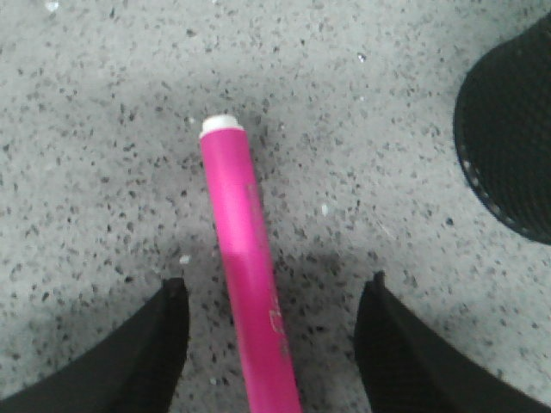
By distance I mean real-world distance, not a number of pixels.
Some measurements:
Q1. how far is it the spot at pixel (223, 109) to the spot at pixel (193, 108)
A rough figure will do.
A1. About 1 centimeter

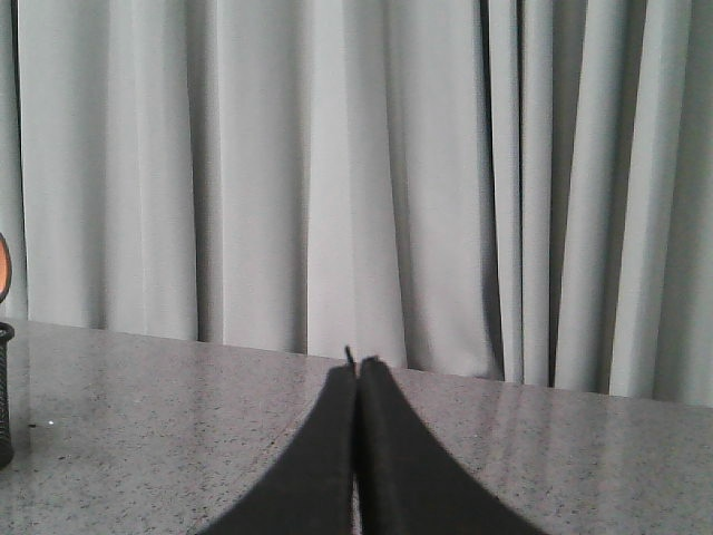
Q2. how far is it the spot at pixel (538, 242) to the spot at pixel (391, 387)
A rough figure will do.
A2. About 55 centimeters

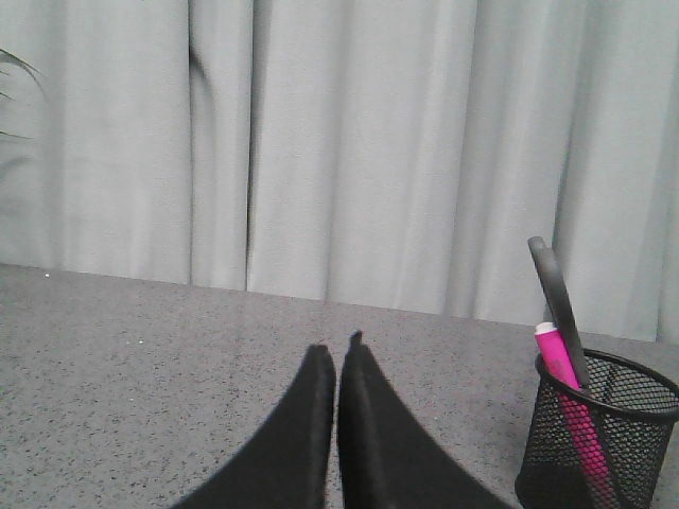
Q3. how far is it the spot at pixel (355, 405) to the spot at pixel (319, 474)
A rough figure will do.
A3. About 2 centimeters

